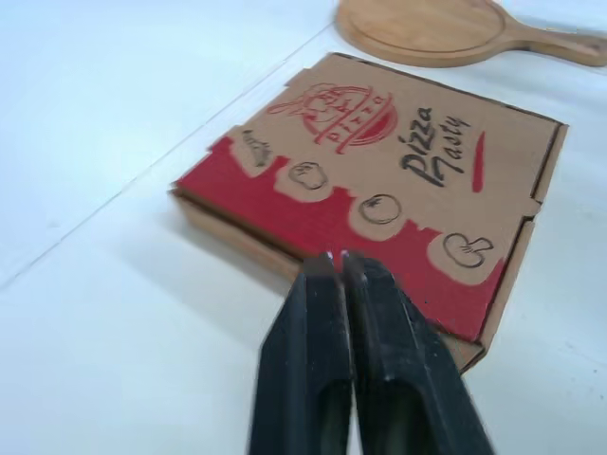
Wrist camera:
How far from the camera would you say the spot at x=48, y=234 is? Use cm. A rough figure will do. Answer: 25 centimetres
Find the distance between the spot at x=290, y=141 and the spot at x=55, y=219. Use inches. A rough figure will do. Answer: 7 inches
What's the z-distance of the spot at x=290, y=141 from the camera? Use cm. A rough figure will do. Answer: 22 centimetres
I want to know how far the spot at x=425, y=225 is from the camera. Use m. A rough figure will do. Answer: 0.18 metres
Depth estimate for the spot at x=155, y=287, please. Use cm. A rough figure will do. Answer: 23 centimetres
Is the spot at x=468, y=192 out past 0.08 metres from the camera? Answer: Yep
